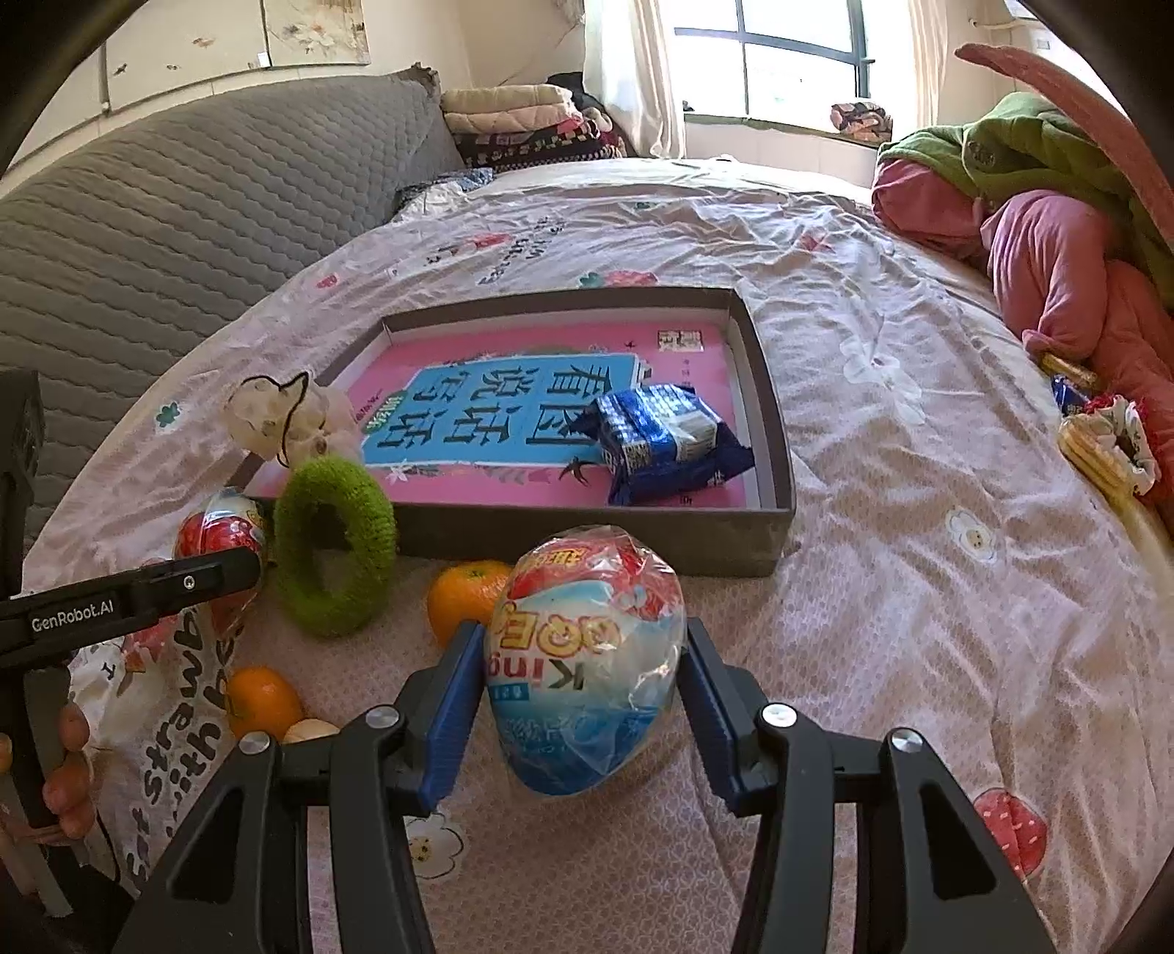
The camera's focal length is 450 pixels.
Operator: Give your best guess for how wide the blue-and-white wrapped egg at [588, 661] is. Report lengths in meters.
Robot: 0.046
Operator: Who's closer to the camera, the blue-and-white wrapped egg at [588, 661] or the blue snack packet at [661, 441]?
Robot: blue-and-white wrapped egg
Operator: How much is the distance from the blue snack packet at [661, 441] to the blue-and-white wrapped egg at [588, 661] (meters)?
Robot: 0.111
